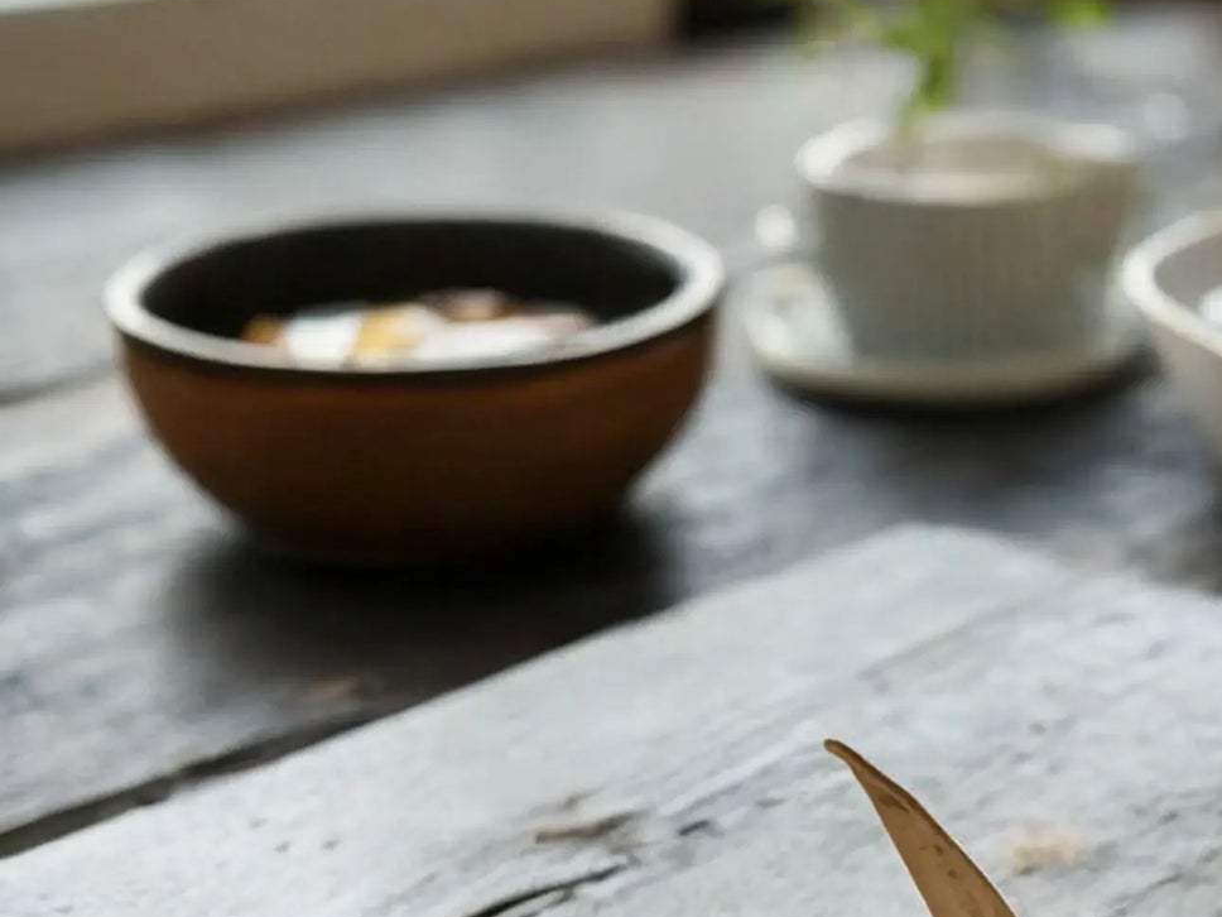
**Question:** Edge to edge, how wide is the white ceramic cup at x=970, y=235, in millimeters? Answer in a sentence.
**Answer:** The true width of the white ceramic cup at x=970, y=235 is 86 millimeters.

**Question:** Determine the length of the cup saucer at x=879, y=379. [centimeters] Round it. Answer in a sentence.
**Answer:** Judging from the image, the cup saucer at x=879, y=379 is about 11 centimeters long.

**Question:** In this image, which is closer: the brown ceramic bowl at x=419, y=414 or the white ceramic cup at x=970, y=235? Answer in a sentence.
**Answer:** Between the brown ceramic bowl at x=419, y=414 and the white ceramic cup at x=970, y=235, the one that comes first in depth is the brown ceramic bowl.

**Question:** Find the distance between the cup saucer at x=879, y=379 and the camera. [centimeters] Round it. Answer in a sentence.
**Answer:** The cup saucer at x=879, y=379 lies at roughly 113 centimeters from the camera.

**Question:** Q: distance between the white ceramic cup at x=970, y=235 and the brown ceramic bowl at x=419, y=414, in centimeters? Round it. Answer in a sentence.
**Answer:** The distance separating the white ceramic cup at x=970, y=235 and the brown ceramic bowl at x=419, y=414 is roughly 21 centimeters.

